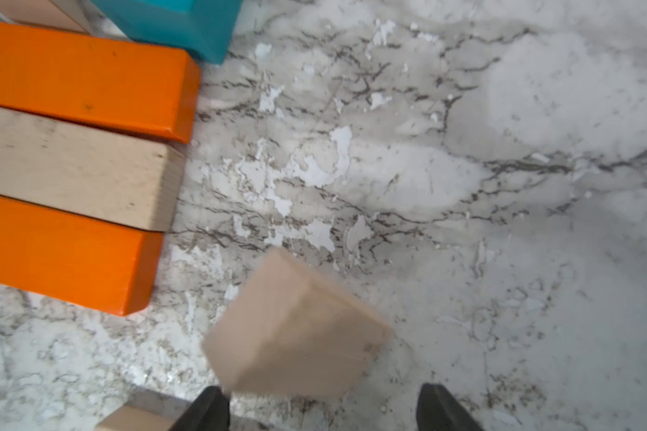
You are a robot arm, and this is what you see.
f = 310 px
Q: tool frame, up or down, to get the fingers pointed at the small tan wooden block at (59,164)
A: To aim directly at the small tan wooden block at (59,164), the end effector must shift, in its own frame, up.
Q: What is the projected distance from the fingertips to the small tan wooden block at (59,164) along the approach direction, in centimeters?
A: The small tan wooden block at (59,164) is 4.4 centimeters ahead.
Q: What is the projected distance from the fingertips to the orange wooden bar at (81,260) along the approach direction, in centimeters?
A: The orange wooden bar at (81,260) is 2.8 centimeters ahead.
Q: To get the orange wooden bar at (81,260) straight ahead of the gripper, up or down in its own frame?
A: To aim directly at the orange wooden bar at (81,260), the end effector must shift, in its own frame, up.
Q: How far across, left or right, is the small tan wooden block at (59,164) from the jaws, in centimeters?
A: Roughly 9.0 centimeters to the left for the small tan wooden block at (59,164).
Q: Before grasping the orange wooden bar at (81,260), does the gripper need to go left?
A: Yes.
